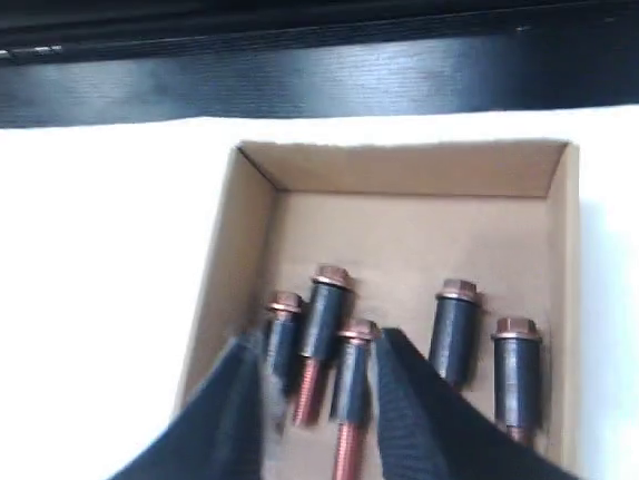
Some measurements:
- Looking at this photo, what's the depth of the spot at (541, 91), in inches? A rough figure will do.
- approximately 9 in
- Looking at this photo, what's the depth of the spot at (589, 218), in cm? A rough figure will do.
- approximately 21 cm
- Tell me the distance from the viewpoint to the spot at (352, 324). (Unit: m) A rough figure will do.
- approximately 0.22 m
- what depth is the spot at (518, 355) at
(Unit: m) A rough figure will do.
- approximately 0.20 m
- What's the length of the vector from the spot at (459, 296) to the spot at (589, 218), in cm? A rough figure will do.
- approximately 6 cm
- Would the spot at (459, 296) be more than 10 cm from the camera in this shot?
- yes
